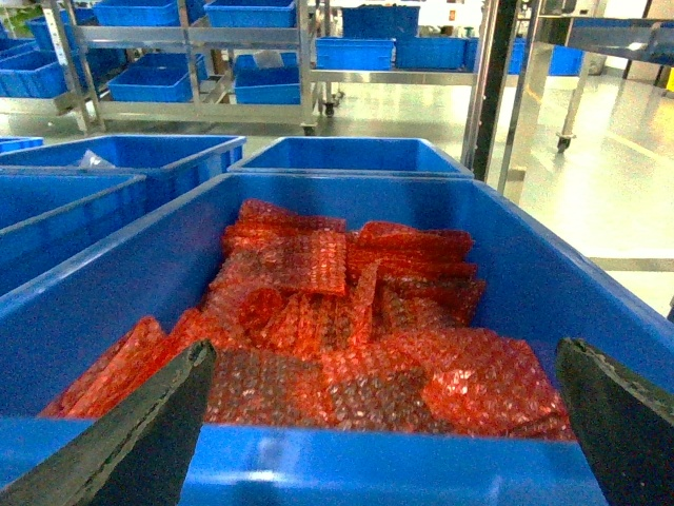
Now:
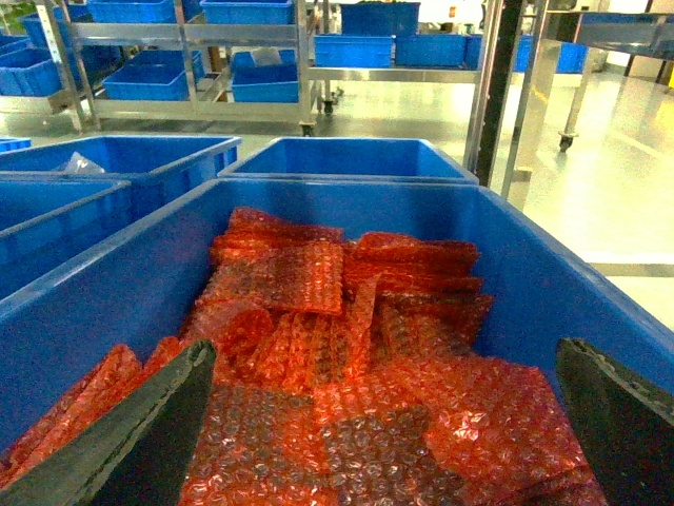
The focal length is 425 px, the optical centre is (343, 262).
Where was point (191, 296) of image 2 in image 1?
[205, 279]
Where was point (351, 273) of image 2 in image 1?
[353, 259]
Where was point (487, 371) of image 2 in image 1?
[477, 338]
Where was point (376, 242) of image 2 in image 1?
[377, 231]
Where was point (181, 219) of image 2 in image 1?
[196, 208]
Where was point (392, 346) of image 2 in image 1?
[392, 322]
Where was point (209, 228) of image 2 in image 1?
[220, 218]
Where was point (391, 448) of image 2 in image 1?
[391, 400]
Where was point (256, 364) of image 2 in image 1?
[268, 335]
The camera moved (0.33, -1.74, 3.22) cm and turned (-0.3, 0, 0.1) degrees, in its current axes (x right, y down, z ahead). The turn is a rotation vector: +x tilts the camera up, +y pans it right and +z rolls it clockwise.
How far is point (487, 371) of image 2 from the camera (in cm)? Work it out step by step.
In image 1: (477, 338)
Lens distortion: small
Corrected for the turn = (477, 338) rotated by (0.3, 0, -0.1) degrees = (477, 335)
Disparity in y = 335 − 371 = -36 px
Pixels from centre = 335 − 262 = 73 px
Depth = (focal length × move down − pixels from centre × move ahead) ÷ disparity = (425 × (-1.74) − 73 × 3.22) ÷ (-36) = (-739.5 − 235.06) ÷ (-36) = -974.56 ÷ (-36) = 27.1 cm
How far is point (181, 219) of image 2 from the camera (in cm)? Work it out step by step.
In image 1: (196, 208)
Lens distortion: small
Corrected for the turn = (196, 208) rotated by (0.3, 0, -0.1) degrees = (196, 206)
Disparity in x = 196 − 181 = 15 px
Pixels from centre = 196 − 343 = -147 px
Depth = (focal length × move right − pixels from centre × move ahead) ÷ disparity = (425 × 0.33 − (-147) × 3.22) ÷ 15 = (140.25 − (-473.34)) ÷ 15 = 613.59 ÷ 15 = 40.9 cm
